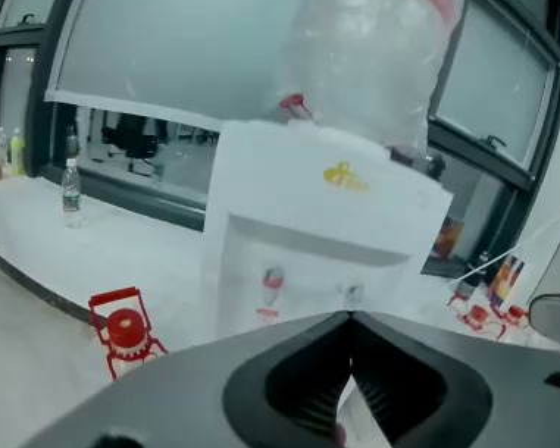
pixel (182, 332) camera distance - 50.0 centimetres
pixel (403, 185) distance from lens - 22.1 centimetres
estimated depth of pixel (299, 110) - 29.0 centimetres
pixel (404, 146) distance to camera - 30.9 centimetres
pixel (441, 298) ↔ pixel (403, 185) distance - 85.0 centimetres
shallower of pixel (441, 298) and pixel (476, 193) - pixel (441, 298)
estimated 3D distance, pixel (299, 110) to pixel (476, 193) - 141.7 centimetres
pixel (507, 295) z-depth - 68.1 centimetres
